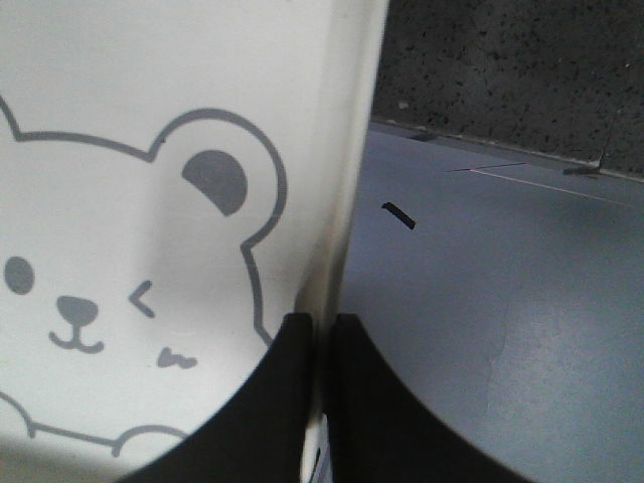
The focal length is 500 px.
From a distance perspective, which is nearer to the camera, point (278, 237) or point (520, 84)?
point (278, 237)

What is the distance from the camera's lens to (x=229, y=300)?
0.444 feet

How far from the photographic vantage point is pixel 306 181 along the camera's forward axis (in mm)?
129

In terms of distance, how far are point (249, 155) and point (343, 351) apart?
5.9 centimetres

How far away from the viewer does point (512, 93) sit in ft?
0.686

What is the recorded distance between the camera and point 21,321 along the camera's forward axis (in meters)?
0.144

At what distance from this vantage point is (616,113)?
20.5 centimetres

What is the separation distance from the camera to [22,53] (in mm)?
132

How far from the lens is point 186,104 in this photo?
129 millimetres

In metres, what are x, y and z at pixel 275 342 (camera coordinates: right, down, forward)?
(-0.010, 0.024, 0.099)

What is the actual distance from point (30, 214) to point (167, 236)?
0.039 meters

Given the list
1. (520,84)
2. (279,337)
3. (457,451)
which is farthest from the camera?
(520,84)

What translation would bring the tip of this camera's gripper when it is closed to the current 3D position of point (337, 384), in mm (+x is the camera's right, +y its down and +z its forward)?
(3, 0, -28)

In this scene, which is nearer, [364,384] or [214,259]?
[364,384]

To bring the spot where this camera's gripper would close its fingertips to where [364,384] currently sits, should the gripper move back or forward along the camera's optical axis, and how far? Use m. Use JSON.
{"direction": "back", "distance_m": 0.036}

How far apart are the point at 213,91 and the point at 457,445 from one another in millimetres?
99

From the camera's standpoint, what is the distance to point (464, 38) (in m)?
0.209

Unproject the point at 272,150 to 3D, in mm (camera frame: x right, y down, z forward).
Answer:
(-13, -19, 129)

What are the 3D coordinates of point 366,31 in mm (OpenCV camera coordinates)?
(11, -48, 125)

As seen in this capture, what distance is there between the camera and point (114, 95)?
0.131m

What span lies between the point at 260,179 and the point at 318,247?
0.077 feet

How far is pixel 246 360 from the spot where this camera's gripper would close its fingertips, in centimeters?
2.8

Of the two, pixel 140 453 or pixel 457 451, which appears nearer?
pixel 457 451

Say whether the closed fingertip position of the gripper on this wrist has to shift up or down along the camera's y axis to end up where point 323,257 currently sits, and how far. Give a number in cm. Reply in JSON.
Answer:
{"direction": "up", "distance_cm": 2.1}

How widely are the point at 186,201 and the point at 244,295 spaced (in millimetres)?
29

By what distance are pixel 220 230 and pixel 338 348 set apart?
5.2cm

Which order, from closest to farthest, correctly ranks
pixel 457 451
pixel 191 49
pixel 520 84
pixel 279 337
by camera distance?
pixel 457 451 → pixel 279 337 → pixel 191 49 → pixel 520 84
